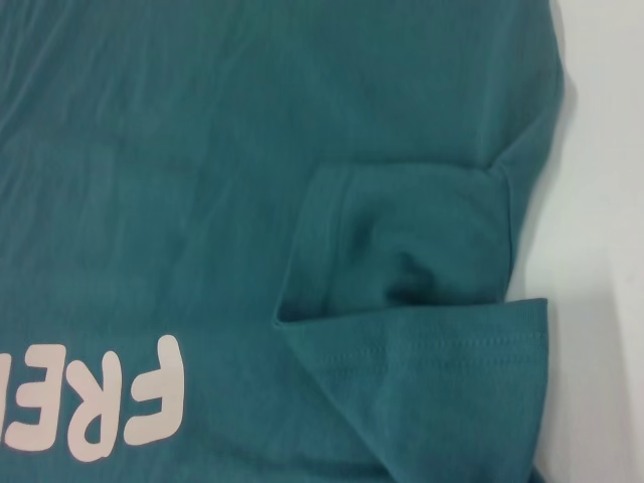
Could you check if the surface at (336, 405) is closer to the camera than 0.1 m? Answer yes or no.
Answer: No.
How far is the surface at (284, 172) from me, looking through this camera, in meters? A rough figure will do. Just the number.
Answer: 0.30
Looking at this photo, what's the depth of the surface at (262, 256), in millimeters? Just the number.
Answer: 285
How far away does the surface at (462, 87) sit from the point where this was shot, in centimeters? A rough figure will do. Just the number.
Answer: 27
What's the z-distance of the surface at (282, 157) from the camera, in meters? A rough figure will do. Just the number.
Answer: 0.30
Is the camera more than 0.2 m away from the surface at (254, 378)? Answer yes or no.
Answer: Yes.
